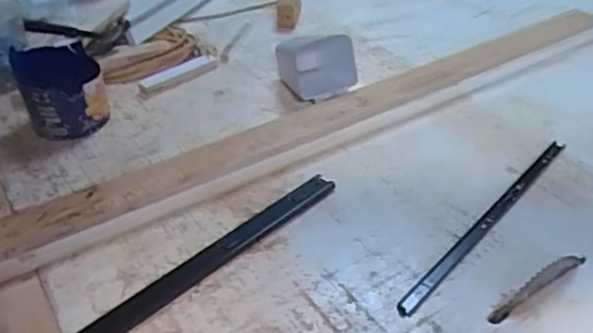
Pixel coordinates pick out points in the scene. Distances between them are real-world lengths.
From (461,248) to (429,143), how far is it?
9.09 inches

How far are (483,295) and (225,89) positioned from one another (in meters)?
0.59

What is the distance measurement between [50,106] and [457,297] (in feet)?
2.15

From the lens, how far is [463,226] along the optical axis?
0.81 m

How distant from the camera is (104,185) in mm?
867

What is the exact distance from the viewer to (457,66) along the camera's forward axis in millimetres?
1120

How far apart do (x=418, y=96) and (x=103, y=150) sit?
538 mm

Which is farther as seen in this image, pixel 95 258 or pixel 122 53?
pixel 122 53

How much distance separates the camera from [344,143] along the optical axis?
3.065 feet

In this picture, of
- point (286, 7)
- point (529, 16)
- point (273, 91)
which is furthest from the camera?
point (529, 16)

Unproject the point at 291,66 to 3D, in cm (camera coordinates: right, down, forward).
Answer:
(-0.8, -18.5, 109.8)

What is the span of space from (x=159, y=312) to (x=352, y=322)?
22.4 centimetres

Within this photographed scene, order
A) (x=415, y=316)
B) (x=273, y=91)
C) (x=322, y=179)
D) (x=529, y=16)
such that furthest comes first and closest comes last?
(x=529, y=16)
(x=273, y=91)
(x=322, y=179)
(x=415, y=316)

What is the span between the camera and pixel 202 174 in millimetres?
872

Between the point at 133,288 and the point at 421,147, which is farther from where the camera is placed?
the point at 421,147

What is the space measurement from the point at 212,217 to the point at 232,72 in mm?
399

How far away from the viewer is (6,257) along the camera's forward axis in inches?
28.60

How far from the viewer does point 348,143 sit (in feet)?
3.07

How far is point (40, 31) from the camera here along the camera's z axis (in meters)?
1.12

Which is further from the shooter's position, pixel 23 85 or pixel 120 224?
pixel 23 85

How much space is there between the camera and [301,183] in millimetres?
878

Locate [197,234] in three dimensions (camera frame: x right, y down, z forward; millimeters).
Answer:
(-132, 91, 802)

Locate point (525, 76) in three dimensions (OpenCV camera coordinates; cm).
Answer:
(43.2, -17.0, 111.9)
